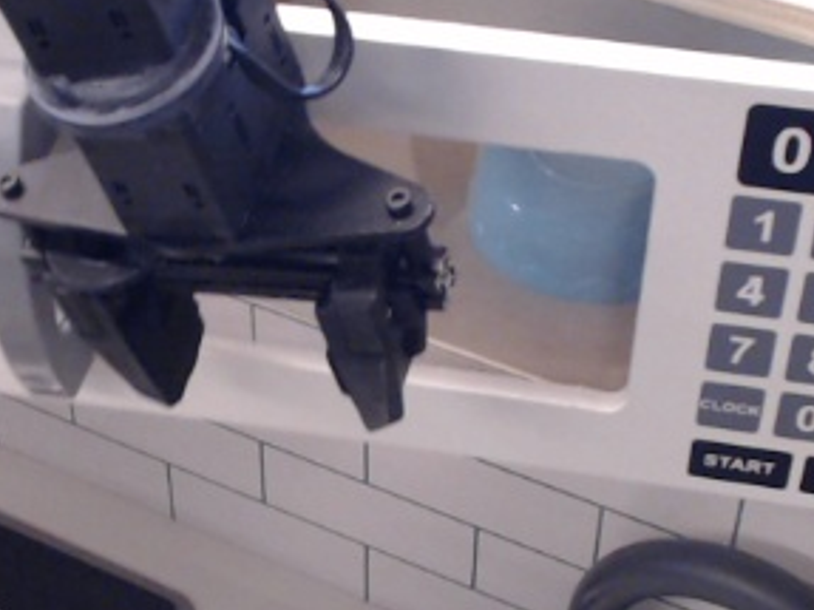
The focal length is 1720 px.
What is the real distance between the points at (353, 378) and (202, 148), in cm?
6.9
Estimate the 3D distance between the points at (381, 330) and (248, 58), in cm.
6.2
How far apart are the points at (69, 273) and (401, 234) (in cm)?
8.2
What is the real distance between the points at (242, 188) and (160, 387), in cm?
7.6
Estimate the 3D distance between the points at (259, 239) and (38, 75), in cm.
5.6
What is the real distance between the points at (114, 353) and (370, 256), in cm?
7.8
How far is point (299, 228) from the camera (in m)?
0.351
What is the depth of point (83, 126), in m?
0.324
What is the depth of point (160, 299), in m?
0.410
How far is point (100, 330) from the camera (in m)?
0.397
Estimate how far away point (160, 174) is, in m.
0.344
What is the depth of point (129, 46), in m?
0.317
